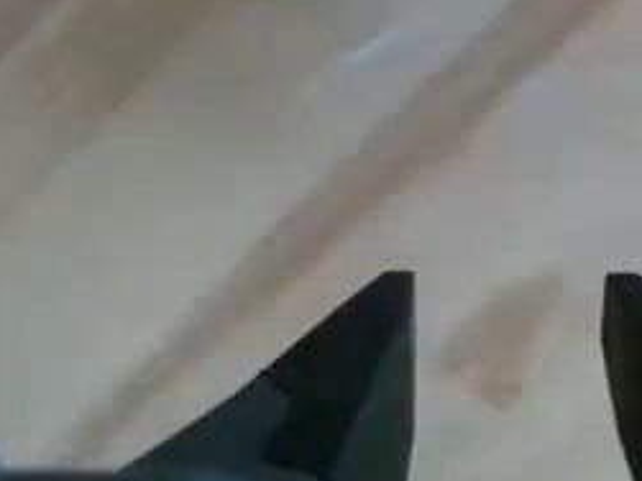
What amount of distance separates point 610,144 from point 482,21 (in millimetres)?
40

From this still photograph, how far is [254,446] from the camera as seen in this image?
64mm

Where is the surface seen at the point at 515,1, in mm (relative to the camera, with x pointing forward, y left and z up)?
(135, -33, 41)

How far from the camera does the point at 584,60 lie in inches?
5.70

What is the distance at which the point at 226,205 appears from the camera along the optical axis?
0.14m

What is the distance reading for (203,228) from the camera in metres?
0.14

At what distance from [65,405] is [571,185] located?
0.325 ft

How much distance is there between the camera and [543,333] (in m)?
0.17

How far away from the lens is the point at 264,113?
0.13 meters

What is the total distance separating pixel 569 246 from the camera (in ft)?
0.54

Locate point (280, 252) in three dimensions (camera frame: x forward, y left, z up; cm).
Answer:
(14.6, 0.6, -0.2)

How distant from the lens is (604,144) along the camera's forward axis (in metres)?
0.15

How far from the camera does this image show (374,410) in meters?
0.07

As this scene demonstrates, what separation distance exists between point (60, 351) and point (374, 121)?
0.209 ft

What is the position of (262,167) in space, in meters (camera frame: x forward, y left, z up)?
(0.137, 0.009, 0.012)
